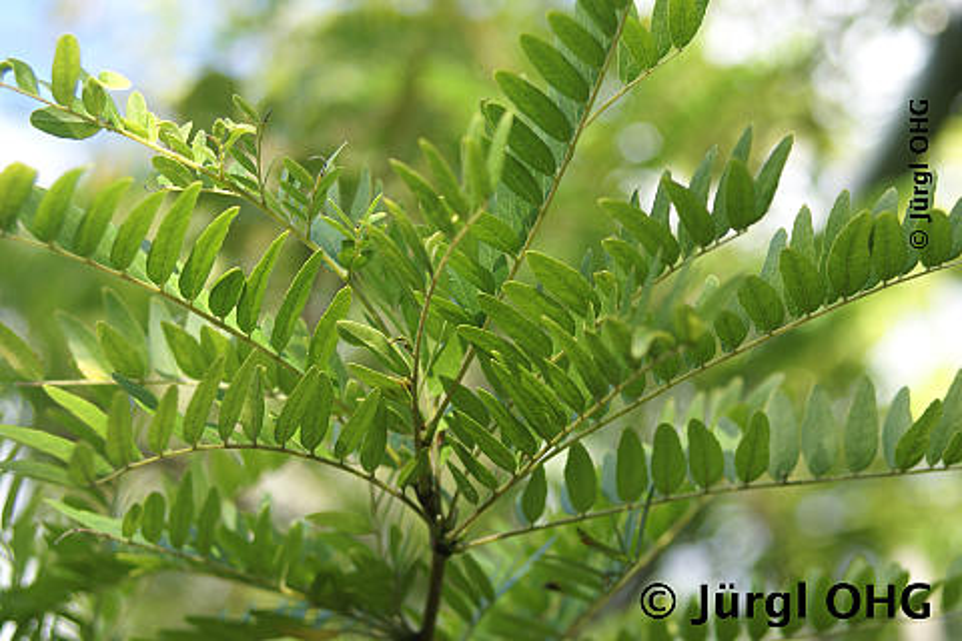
How far do you reckon the stem @ <263, 447> is from the light green leaflet @ <171, 235>, in mm?
=> 59 mm
How far back from the lens is the stem @ <263, 447>, in mm?
=> 363 mm
Roughly how far is the point at <642, 25> from the thin branch @ <544, 207> in the actual scene, in mm?
=> 52 mm
how far away is the point at <516, 373> from the point at <568, 77>
Report lengths in mm.
=> 77 mm
Checking: how far is the light green leaflet @ <171, 235> from my camera right now, in mm?
=> 354 mm
